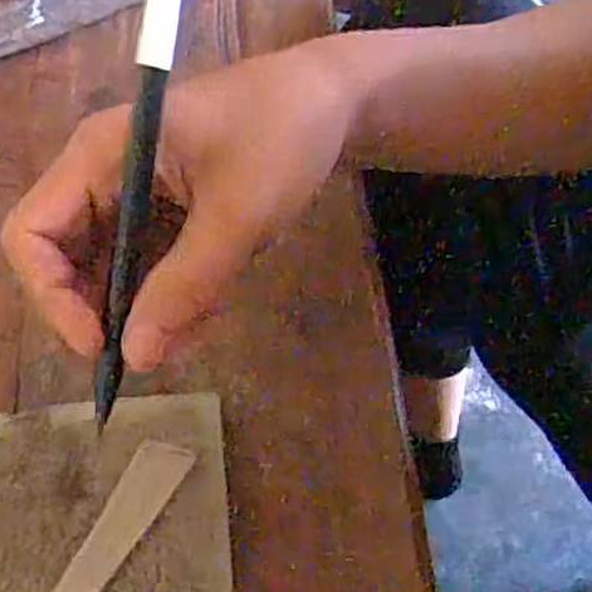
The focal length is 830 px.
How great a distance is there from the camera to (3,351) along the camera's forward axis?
0.371 metres

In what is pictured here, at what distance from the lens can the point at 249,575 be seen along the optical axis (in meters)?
0.324

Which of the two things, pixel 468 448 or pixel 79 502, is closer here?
pixel 79 502

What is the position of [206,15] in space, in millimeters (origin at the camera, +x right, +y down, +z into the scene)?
(-52, -161, 494)

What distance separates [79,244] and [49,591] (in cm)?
14.6

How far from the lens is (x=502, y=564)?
0.727 m

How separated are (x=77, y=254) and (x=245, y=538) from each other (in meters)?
0.143

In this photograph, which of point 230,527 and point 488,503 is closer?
point 230,527

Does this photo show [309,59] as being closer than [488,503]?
Yes

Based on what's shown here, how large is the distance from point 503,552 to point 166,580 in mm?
492

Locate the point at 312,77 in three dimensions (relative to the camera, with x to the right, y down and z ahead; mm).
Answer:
(5, -71, 280)

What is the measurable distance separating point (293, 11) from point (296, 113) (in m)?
0.260

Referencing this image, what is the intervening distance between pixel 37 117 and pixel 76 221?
0.708ft

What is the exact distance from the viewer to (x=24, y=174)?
425mm

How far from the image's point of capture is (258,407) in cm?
36.0

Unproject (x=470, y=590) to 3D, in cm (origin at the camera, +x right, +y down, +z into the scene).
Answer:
(15.1, 25.5, 71.0)

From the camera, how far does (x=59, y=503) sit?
1.091ft

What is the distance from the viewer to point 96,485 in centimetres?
33.6

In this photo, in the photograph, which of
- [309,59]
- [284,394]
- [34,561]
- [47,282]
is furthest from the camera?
[284,394]

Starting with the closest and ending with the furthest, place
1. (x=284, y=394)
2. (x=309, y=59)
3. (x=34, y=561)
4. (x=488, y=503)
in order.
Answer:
(x=309, y=59)
(x=34, y=561)
(x=284, y=394)
(x=488, y=503)

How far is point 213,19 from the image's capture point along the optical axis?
1.622ft

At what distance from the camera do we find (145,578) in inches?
12.52
